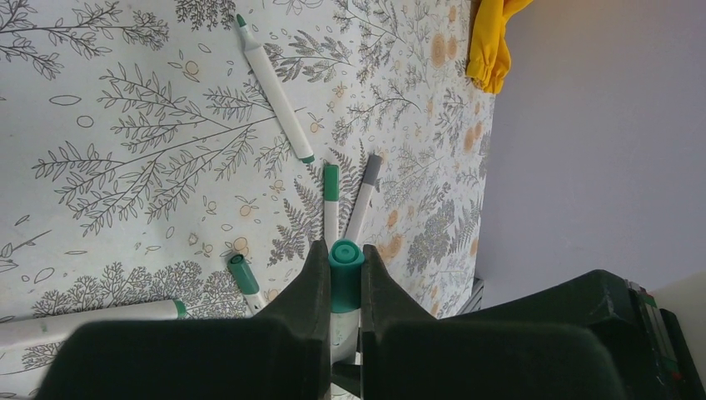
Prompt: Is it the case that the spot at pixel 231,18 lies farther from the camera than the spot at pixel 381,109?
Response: no

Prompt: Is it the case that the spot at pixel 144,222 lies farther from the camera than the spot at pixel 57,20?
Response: yes

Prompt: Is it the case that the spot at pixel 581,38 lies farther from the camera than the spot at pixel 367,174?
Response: yes

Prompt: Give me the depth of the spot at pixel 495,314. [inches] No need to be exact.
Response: around 6 in

